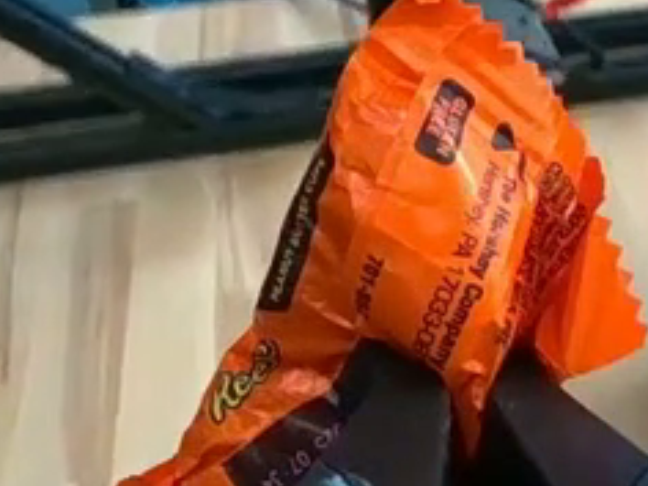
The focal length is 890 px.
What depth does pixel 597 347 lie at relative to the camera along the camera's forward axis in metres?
0.110

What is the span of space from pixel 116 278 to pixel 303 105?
149 millimetres

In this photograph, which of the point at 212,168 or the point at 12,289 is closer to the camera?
the point at 12,289

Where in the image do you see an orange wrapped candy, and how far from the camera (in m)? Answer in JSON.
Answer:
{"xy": [435, 264], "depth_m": 0.097}

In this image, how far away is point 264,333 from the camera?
11.3 cm

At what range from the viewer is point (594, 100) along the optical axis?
530 millimetres

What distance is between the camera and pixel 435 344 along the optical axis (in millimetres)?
95

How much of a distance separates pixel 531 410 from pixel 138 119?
0.491 meters

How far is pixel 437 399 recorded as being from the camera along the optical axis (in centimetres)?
8.8

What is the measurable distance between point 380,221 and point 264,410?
0.028 metres

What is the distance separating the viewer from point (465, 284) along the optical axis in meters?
0.096

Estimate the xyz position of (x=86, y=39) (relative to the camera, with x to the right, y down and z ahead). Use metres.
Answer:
(-0.126, -0.109, 0.488)

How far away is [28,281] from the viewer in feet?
1.564

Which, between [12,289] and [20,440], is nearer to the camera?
[20,440]

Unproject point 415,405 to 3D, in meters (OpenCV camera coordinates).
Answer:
(0.009, 0.016, 0.087)

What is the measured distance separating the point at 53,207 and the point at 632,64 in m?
0.354

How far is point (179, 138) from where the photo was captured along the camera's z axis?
1.741 ft

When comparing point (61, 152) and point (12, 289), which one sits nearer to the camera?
point (12, 289)
